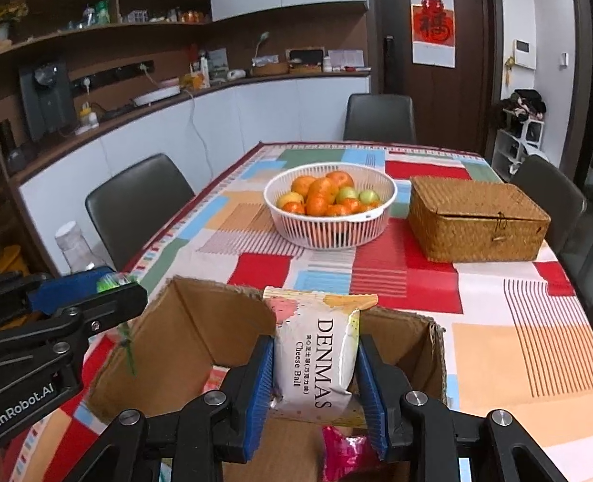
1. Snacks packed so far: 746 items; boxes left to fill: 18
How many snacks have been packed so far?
746 items
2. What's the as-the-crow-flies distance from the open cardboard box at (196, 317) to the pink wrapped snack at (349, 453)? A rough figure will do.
20 centimetres.
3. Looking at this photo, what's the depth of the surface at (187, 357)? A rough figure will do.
28 centimetres.
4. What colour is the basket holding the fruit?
White
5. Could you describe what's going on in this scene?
A black and blue gripper is holding a wrapped snack above an open cardboard box on a dining table. The table has a colourful patchwork cloth, with a basket of fruit and a closed woven box on it. Dark chairs stand around the table, and a curved counter with white cabinets is behind it.
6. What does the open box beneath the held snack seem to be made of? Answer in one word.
Cardboard
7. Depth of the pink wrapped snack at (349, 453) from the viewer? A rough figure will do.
20 centimetres.
